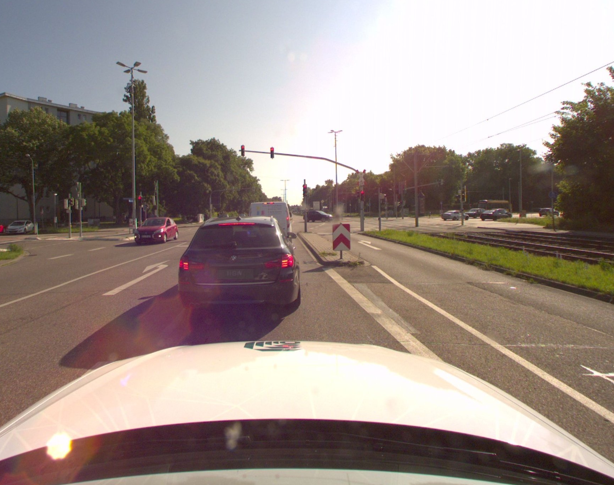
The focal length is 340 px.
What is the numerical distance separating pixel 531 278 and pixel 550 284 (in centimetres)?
36

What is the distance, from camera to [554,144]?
94.9ft

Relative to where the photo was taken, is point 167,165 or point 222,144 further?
point 222,144

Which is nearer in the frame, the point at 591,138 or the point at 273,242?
the point at 273,242

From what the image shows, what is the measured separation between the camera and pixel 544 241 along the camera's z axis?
1933cm

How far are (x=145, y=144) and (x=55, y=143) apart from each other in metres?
11.9

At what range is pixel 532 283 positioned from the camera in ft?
26.4

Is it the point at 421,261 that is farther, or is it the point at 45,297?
the point at 421,261

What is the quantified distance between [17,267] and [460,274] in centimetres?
1333

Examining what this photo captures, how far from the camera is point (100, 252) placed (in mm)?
14772

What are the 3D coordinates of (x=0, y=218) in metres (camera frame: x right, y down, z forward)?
(-54.65, -4.03, 54.62)

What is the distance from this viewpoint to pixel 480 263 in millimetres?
10504

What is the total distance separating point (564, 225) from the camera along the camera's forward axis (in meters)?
29.4

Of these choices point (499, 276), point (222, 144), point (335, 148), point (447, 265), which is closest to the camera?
point (499, 276)

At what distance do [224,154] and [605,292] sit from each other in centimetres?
6601

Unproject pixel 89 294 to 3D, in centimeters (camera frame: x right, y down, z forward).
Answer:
(-434, 102, 642)

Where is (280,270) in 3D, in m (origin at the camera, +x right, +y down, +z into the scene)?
(-0.41, 0.37, 4.72)

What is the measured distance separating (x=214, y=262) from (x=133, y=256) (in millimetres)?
9830

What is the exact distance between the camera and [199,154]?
62.0 meters

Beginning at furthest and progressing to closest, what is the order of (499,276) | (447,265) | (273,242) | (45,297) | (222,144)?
(222,144), (447,265), (499,276), (45,297), (273,242)

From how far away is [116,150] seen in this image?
1761 inches

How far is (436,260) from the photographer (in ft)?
36.7

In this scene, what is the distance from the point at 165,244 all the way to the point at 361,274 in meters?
12.9
